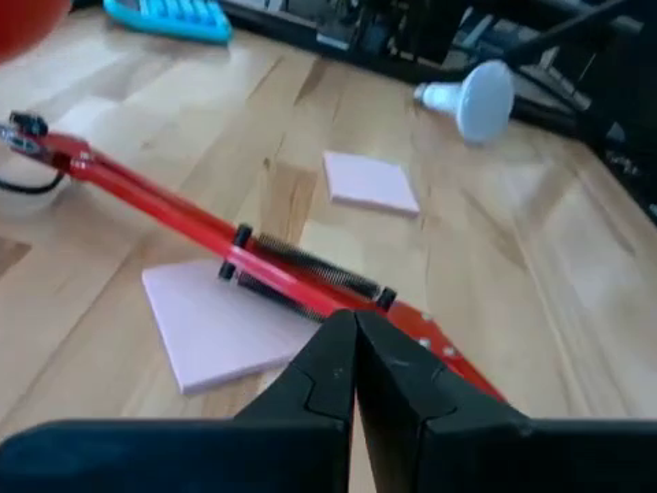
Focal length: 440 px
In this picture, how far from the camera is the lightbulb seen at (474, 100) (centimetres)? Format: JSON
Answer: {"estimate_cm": 50.8}
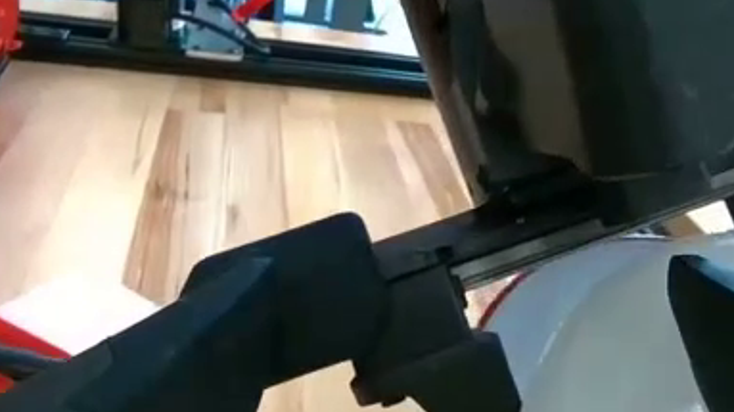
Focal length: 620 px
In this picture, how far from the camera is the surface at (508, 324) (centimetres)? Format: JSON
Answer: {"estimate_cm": 12.8}
